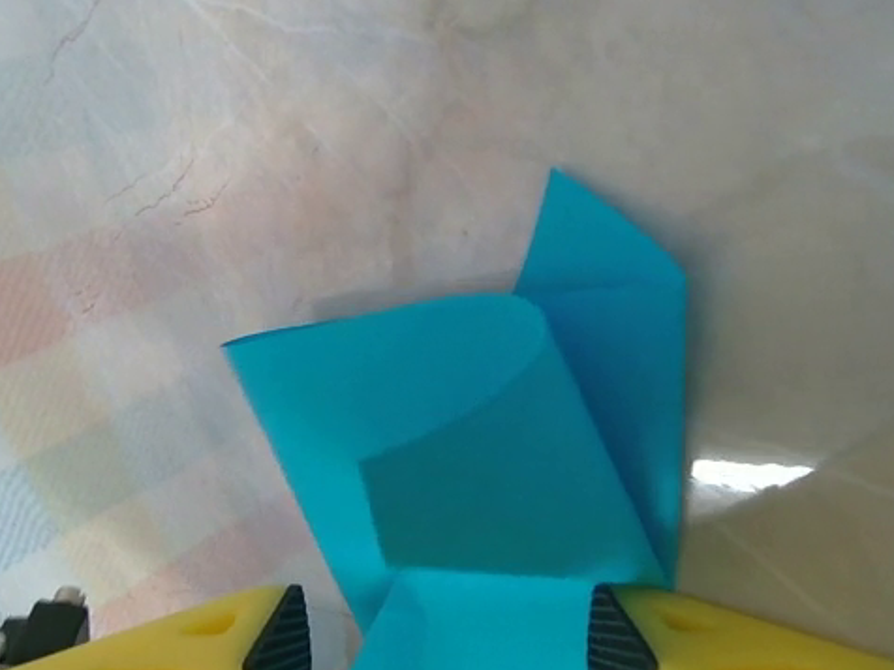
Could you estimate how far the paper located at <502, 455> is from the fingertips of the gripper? The paper located at <502, 455> is 2.3 cm away.
